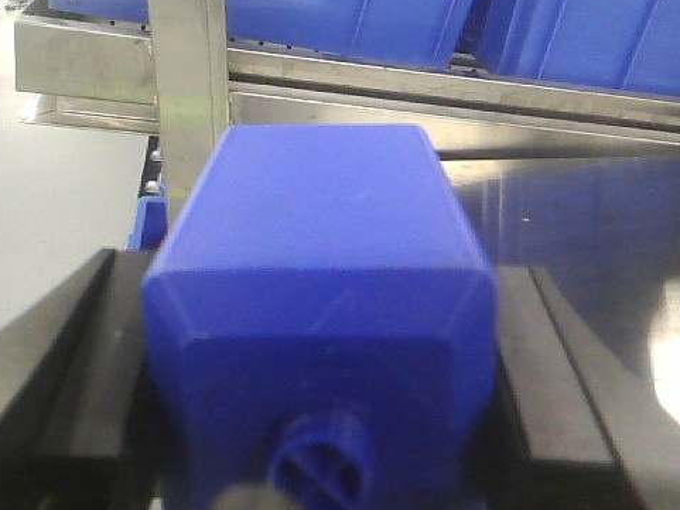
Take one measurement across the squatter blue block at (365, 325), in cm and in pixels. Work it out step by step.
True span ≈ 4.0 cm
Edge pixels: (146, 325), (494, 325)
Apparent span = 494 − 146 = 348 px
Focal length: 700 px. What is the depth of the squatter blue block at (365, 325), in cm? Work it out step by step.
Distance = focal length × true span ÷ apparent span = 700 × 4.0 ÷ 348 = 8.0 cm
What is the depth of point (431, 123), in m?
0.681
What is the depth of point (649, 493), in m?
0.063
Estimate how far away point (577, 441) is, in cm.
7.1
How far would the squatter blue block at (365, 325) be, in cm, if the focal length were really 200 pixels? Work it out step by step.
Distance = focal length × true span ÷ apparent span = 200 × 4.0 ÷ 348 = 2.3 cm
